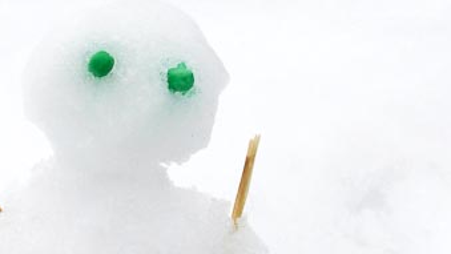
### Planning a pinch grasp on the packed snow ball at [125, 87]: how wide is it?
The packed snow ball at [125, 87] measures 4.9 cm across.

